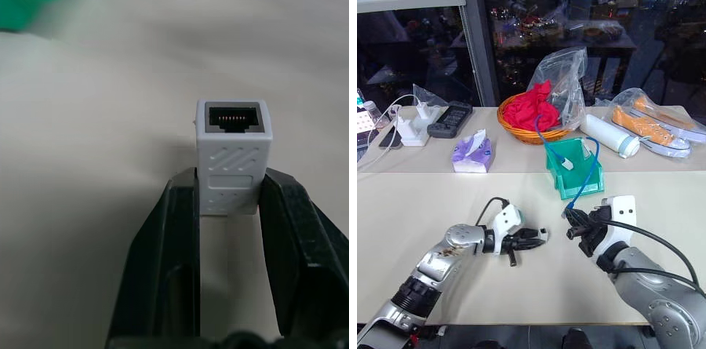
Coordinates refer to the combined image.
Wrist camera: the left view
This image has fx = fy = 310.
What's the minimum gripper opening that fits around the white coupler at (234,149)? 1.9 cm
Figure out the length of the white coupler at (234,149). 3.6 cm
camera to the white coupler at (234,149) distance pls 8.2 cm
